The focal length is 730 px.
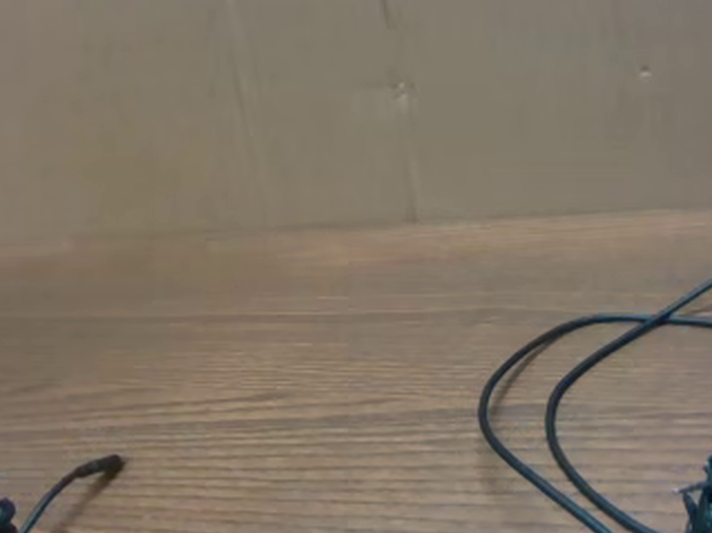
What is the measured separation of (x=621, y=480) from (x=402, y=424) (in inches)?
4.66

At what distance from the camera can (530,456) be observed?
1.206ft

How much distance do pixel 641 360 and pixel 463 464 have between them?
12.9 cm

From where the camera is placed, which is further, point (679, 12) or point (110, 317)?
point (110, 317)

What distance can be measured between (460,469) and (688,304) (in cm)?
20.0

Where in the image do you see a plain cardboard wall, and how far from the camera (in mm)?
[302, 32], 613 mm

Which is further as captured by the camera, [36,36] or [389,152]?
[36,36]

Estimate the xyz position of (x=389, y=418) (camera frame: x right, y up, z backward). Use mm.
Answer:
(19, -86, -415)

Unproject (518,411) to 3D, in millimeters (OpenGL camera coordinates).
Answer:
(89, -79, -401)

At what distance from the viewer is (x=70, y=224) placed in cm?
77.9

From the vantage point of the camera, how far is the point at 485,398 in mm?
410

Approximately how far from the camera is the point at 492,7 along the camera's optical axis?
561mm

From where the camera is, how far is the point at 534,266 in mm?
546

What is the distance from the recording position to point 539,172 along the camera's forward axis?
0.609m

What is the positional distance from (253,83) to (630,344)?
1.289 ft

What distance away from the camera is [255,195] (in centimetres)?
69.8

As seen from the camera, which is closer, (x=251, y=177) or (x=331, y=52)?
(x=331, y=52)

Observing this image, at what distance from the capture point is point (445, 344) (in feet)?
1.553
